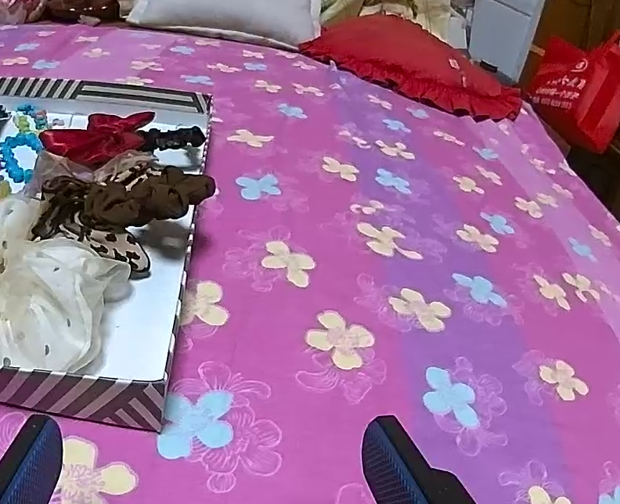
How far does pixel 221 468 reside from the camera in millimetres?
185

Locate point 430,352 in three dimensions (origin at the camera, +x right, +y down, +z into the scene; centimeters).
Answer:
(7.4, 5.8, 28.0)

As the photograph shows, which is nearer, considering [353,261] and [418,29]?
[353,261]

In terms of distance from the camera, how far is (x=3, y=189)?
0.280 m

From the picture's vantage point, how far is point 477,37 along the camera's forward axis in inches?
49.53

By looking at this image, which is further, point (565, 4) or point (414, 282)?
point (565, 4)

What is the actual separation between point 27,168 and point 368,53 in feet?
2.113

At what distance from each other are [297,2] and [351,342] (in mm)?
933

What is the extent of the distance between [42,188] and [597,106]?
1265 millimetres

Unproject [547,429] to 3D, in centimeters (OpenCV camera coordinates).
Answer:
(15.1, 10.1, 25.7)

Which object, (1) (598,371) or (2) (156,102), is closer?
(1) (598,371)

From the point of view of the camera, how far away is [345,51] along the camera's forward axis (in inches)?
32.02

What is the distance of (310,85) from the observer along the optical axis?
0.654 metres

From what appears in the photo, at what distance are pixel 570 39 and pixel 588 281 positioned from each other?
120.3cm

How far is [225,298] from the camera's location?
268 millimetres

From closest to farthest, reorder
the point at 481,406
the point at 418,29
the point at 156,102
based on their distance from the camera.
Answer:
the point at 481,406 < the point at 156,102 < the point at 418,29

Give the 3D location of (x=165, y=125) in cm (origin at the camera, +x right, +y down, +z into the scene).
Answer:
(-12.9, -11.9, 42.0)

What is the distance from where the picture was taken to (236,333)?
0.818 feet

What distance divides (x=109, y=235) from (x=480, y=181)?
42.8cm

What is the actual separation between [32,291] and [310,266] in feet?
0.576

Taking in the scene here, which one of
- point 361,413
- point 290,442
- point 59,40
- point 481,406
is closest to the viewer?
point 290,442

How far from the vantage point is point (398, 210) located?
414mm

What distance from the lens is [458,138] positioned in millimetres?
648
